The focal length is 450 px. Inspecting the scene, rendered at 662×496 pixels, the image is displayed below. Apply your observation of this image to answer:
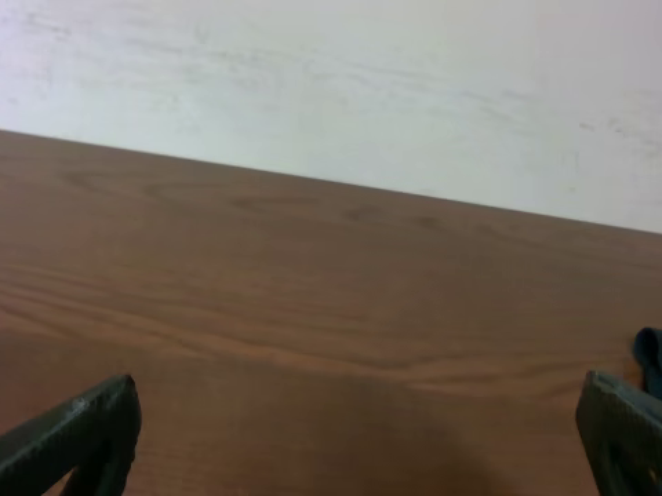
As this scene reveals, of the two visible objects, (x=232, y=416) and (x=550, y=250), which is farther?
(x=550, y=250)

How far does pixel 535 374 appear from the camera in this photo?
1.128ft

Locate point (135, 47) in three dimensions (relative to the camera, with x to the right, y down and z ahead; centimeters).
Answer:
(-23.6, -24.4, 55.2)

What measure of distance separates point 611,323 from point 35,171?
64.0 cm

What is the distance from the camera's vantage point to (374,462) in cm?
26.6

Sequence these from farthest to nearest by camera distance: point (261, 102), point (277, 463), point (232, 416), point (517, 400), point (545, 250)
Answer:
point (261, 102) > point (545, 250) > point (517, 400) > point (232, 416) > point (277, 463)

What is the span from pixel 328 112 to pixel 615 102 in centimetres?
35.2

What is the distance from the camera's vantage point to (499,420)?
0.991 ft

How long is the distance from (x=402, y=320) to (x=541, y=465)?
14.8cm

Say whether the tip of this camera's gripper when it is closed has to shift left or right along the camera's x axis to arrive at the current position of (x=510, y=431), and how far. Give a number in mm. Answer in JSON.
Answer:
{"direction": "right", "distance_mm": 117}

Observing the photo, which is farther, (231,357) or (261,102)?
(261,102)

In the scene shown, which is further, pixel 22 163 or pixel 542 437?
pixel 22 163

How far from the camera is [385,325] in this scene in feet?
1.223

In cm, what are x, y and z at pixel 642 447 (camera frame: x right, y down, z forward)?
(5.3, 3.4, 7.3)

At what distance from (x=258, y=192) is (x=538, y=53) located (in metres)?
0.369

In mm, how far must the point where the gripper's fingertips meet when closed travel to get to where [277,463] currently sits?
190

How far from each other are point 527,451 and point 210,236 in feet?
1.100

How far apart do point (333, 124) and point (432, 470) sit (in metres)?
0.427

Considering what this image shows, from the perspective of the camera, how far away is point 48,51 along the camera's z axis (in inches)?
22.40

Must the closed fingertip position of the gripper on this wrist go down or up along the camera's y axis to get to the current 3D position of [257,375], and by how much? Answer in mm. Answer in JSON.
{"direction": "down", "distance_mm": 54}

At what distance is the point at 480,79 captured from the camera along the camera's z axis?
0.526 meters

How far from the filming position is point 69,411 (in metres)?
0.078

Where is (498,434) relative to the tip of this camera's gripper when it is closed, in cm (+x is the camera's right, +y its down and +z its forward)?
(10.7, 9.0, 19.7)

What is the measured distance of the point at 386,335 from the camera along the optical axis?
36.3cm

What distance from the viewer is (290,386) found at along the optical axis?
30.8 cm

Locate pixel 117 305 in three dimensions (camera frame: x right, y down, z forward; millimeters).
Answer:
(-164, 44, 355)

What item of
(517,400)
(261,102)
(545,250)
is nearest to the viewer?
(517,400)
